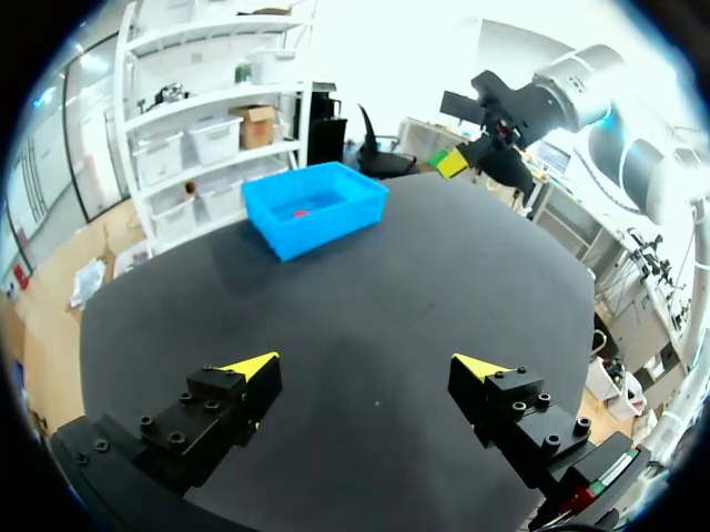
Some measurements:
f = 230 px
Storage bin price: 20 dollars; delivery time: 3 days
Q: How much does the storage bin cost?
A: 20 dollars
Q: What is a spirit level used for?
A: It is used to check whether a surface is perfectly horizontal or vertical.
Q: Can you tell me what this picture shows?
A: A robot gripper's view of a dark tabletop with a blue bin on it, with another robot arm at the right and white shelves of containers in the background.
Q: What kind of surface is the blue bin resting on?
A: It is resting on a dark grey tabletop.
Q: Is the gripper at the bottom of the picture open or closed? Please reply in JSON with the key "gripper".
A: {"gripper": "open"}
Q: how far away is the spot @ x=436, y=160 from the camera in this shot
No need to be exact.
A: Roughly 247 mm.
